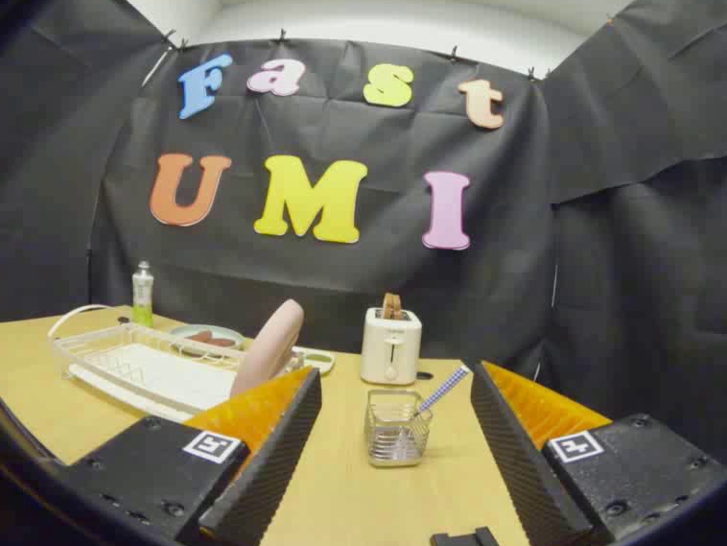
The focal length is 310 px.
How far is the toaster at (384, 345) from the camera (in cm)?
65.2
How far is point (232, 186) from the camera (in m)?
0.93
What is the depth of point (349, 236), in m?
0.99
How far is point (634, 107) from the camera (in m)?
0.64
